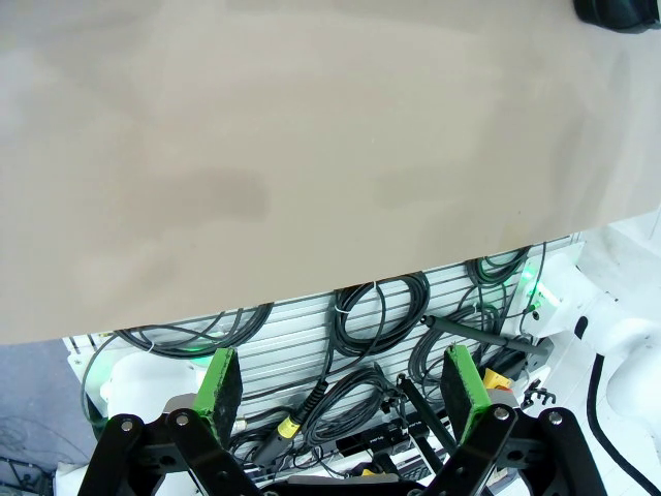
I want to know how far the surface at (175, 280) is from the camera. It's about 28.5 centimeters away.
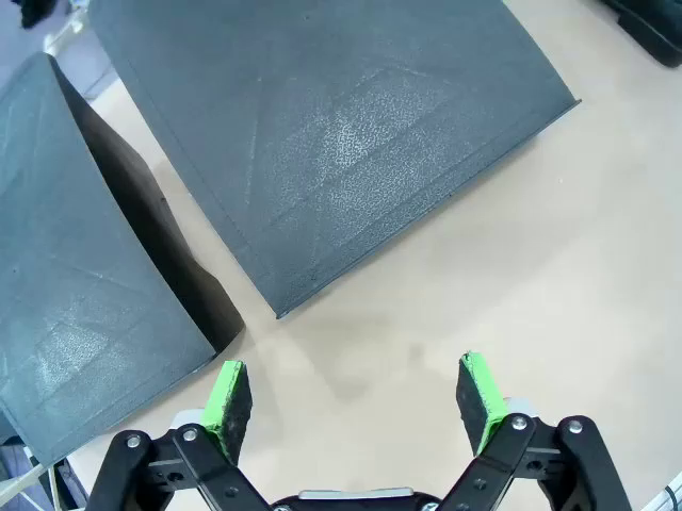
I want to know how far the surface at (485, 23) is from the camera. It's about 18.1 centimeters away.
